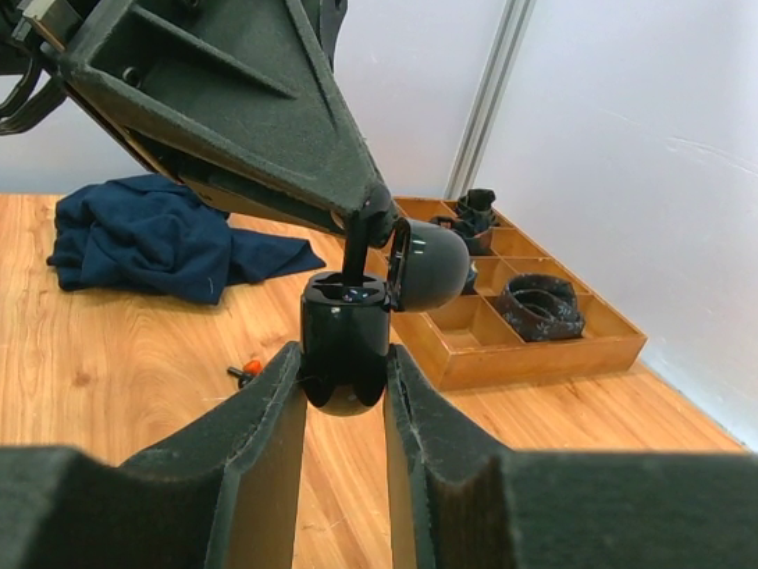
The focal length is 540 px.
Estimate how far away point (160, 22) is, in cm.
14.1
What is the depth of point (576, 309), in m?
0.584
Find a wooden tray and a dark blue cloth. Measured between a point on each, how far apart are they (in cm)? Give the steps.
Wooden tray: at (483, 359), depth ≈ 51.1 cm
Dark blue cloth: at (138, 234), depth ≈ 51.6 cm
Difference across the image ≈ 34.9 cm
Depth difference = 51.6 - 51.1 = 0.5 cm
Total distance = √(difference across the image² + depth difference²) = √(34.9² + 0.5²) = 34.9 cm
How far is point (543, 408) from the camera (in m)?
0.530
